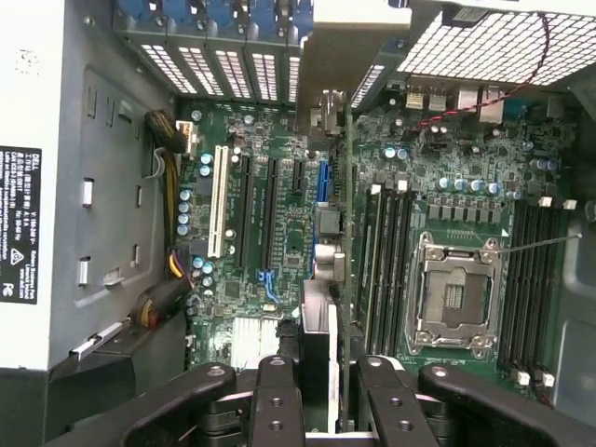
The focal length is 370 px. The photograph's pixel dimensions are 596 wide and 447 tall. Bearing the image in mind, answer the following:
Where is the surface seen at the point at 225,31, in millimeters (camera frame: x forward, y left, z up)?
(181, 35, 98)

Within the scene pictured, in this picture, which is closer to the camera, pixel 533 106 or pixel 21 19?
pixel 21 19

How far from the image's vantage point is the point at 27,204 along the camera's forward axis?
5.84 inches

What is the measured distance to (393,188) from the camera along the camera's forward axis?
287 millimetres

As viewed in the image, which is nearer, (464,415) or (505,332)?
(464,415)

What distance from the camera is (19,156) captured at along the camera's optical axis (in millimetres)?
147

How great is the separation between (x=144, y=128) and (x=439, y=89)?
0.213 meters

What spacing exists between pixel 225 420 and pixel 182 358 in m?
0.203

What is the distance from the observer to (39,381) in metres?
0.152

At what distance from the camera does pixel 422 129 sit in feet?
0.959

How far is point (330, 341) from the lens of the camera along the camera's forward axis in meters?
0.115

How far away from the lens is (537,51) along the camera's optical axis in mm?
204

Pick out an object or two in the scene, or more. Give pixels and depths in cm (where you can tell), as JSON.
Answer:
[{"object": "square metal CPU socket", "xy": [455, 294], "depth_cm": 29.9}, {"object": "gpu", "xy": [347, 233]}, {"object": "motherboard", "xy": [278, 233], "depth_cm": 29.5}]

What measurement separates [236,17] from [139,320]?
181 millimetres

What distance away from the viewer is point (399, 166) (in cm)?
29.5

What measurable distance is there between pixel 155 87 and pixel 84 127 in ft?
0.305

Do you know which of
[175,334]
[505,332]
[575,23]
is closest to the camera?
[575,23]

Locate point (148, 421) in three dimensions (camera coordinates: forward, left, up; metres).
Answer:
(0.079, 0.032, -0.042)
